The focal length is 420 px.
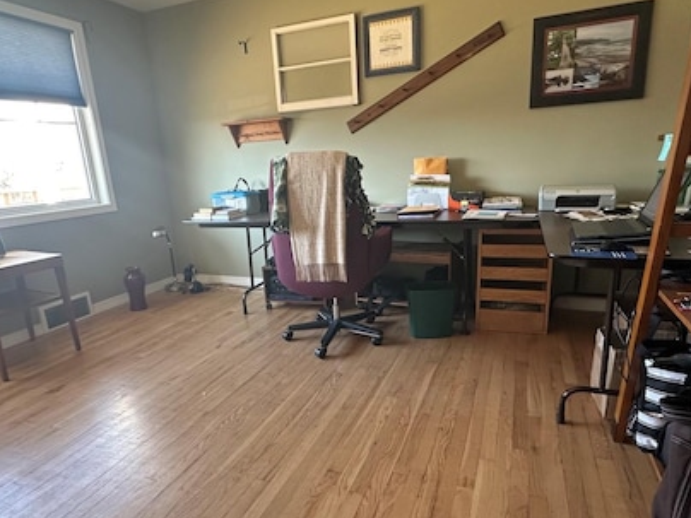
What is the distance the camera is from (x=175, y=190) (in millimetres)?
4223

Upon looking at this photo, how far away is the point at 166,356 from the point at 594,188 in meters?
2.89

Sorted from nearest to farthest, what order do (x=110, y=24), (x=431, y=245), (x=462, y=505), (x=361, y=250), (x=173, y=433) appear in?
(x=462, y=505)
(x=173, y=433)
(x=361, y=250)
(x=431, y=245)
(x=110, y=24)

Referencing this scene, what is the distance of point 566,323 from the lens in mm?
2803

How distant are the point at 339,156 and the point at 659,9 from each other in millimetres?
2155

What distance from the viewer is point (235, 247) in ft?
13.4

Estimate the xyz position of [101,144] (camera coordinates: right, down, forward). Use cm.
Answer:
(-206, -95, 361)

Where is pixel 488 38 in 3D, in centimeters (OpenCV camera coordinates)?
(97, -149, 296)

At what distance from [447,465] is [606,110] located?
250 centimetres

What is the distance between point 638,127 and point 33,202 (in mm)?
4264

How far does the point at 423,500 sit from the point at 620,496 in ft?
2.11

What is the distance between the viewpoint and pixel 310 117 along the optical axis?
11.6 feet

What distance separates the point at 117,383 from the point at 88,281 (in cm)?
153

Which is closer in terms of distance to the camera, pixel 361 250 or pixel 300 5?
pixel 361 250

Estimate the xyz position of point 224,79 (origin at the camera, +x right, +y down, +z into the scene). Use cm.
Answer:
(-106, -155, 378)

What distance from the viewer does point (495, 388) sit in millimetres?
2054

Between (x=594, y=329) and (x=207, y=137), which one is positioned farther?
(x=207, y=137)

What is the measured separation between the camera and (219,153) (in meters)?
3.96

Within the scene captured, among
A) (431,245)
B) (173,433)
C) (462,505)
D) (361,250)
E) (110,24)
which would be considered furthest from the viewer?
(110,24)

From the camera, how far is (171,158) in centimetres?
417

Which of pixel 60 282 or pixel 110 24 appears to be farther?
pixel 110 24

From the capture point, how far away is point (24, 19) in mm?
3070

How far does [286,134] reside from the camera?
365 cm
